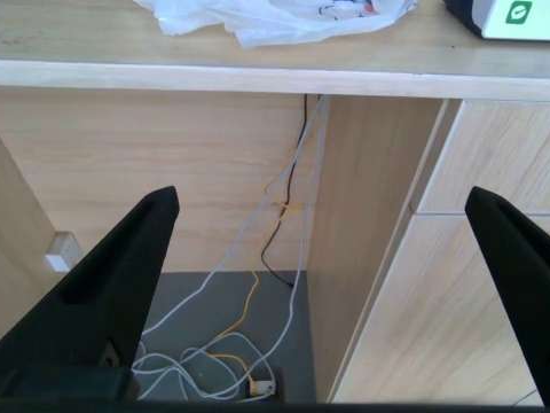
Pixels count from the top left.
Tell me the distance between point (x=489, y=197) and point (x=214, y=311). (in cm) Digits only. 113.1
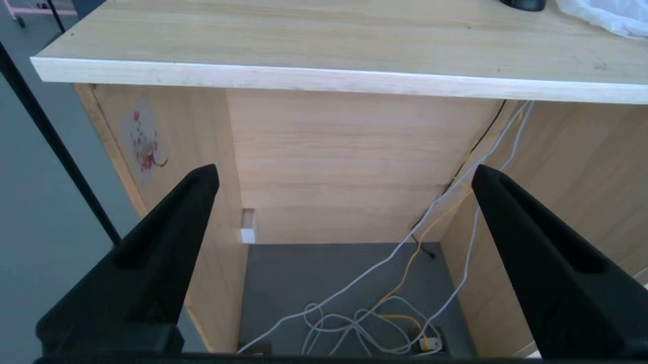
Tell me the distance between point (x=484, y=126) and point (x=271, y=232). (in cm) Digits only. 76.1
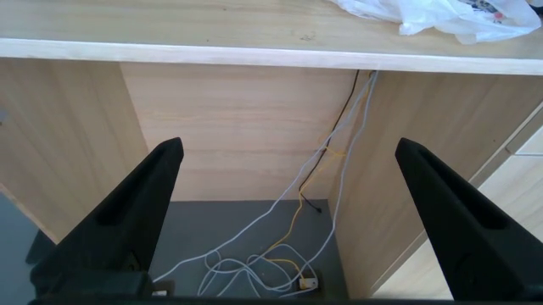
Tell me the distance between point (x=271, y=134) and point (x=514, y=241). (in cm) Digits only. 94.4
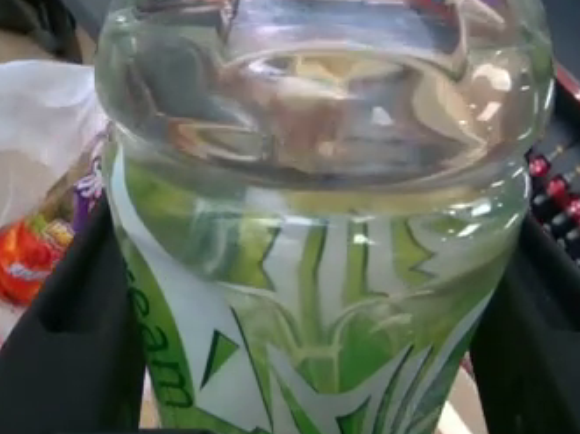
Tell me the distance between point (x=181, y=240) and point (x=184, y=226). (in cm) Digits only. 0.2
